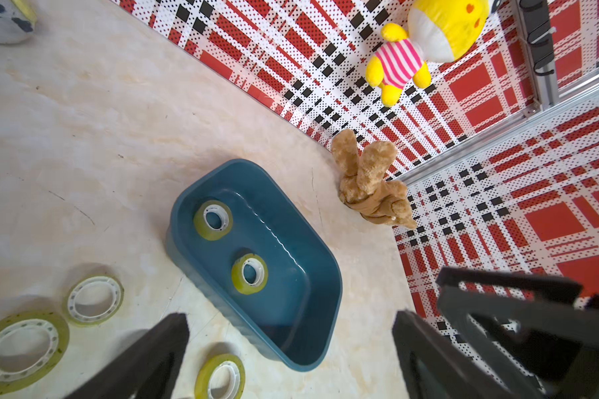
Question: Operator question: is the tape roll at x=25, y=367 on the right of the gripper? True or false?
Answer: False.

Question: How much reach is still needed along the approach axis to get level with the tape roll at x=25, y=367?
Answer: About 3.2 centimeters.

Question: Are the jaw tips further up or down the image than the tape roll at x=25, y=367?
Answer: Up.

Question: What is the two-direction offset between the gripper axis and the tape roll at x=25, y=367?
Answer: 19.4 centimeters left; 9.2 centimeters down.

